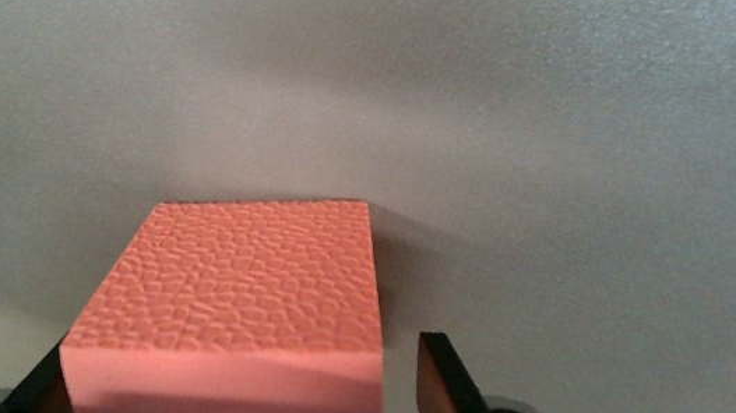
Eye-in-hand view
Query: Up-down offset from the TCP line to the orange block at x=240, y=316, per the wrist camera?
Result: up by 36 millimetres
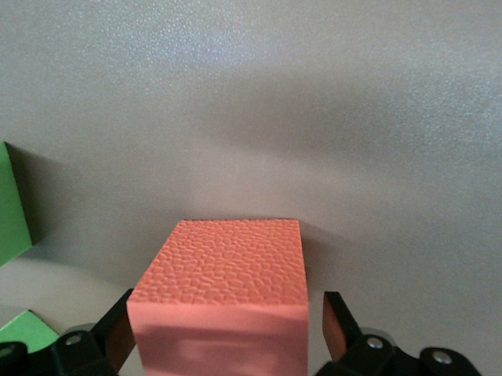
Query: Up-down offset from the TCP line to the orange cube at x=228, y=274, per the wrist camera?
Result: up by 36 millimetres
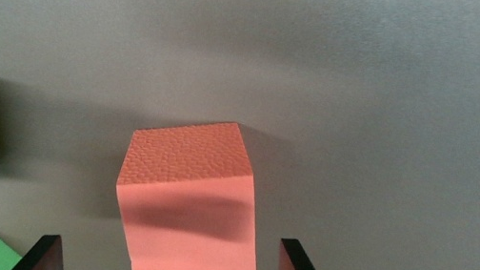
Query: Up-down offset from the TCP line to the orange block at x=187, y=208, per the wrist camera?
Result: up by 21 millimetres
